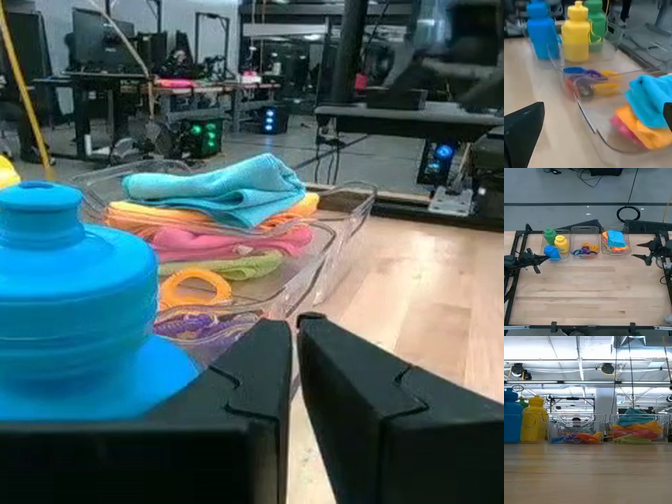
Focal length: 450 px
Q1. From where the camera sits, does the point at 178,438 lie nearer than the point at 459,70? (yes/no)
A1. Yes

Q2. From where the camera sits, does the point at 379,360 lie nearer than the point at 470,193? (yes/no)
A2. Yes

Q3. From where the camera sits, does the point at 405,458 lie nearer than the point at 342,430? (yes/no)
A3. Yes

Q4. Estimate depth: the point at 365,388.
A4. About 0.065 meters

